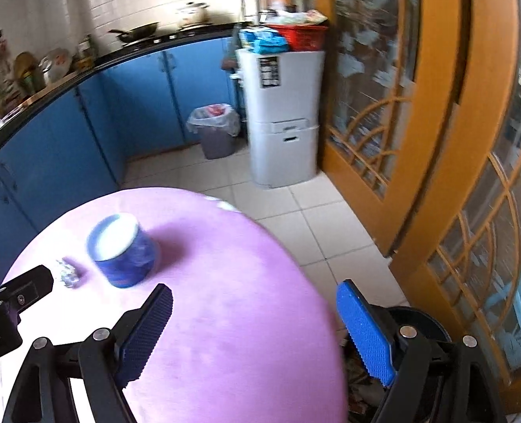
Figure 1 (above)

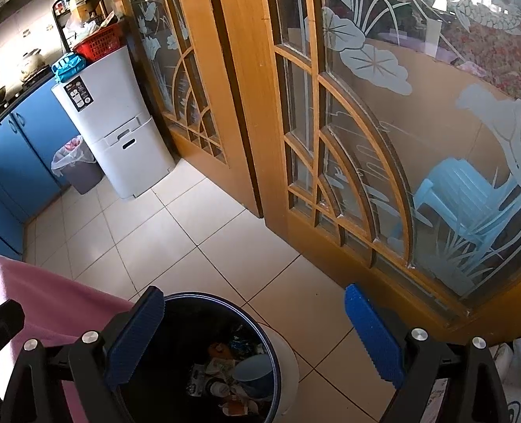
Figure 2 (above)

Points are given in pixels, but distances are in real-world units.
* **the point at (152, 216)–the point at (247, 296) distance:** 57 centimeters
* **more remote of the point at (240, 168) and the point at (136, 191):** the point at (136, 191)
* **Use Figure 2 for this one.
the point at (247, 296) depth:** 73 centimeters
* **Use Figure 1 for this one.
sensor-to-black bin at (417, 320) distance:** 32 centimeters
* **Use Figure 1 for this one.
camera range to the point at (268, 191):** 125 centimeters
